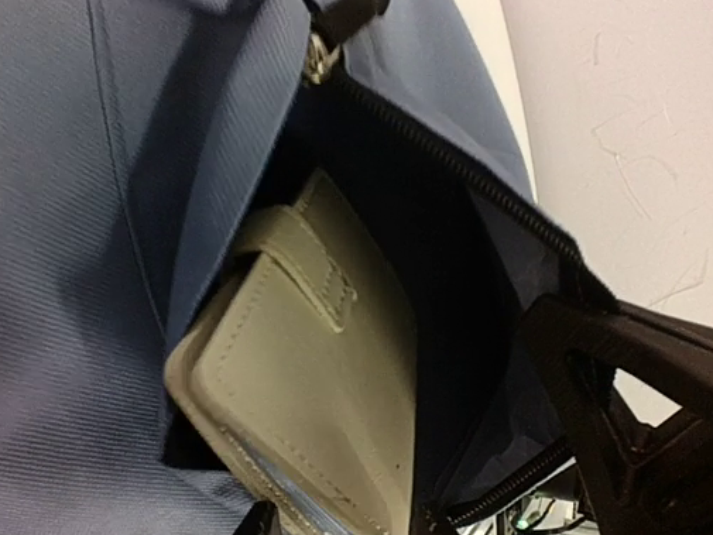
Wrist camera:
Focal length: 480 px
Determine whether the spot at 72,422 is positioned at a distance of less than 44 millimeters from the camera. no
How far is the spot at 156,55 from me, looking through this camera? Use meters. 0.108 meters
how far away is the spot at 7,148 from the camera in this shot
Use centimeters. 8.1 centimeters
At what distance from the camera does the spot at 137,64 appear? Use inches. 4.1 inches
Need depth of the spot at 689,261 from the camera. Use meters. 0.521 meters
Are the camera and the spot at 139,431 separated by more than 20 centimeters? no
